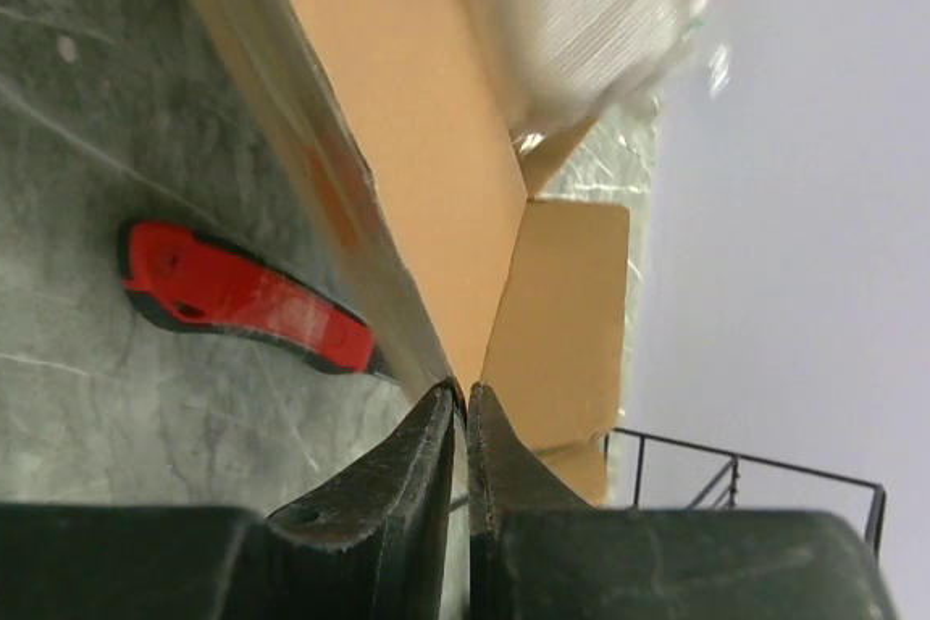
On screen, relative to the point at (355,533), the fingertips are higher.
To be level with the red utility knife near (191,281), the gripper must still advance 81 millimeters.
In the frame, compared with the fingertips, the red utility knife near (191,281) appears higher.
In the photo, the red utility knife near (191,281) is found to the left of the gripper.
